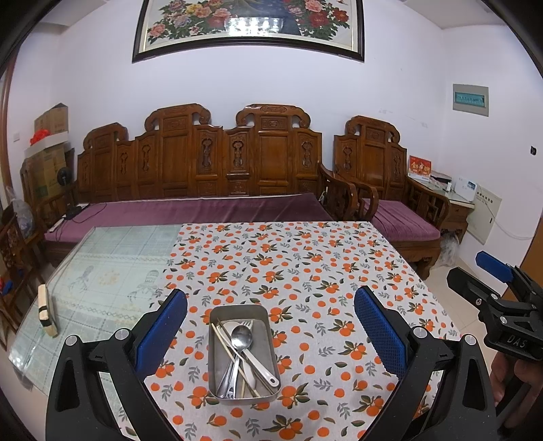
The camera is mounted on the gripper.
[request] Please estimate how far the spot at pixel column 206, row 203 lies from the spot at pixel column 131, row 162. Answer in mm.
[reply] 745
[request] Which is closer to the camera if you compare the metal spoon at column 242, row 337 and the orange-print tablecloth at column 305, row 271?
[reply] metal spoon
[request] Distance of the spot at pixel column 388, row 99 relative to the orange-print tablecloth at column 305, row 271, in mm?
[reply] 1638
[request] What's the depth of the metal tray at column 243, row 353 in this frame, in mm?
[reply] 350
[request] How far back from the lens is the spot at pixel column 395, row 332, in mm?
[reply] 69
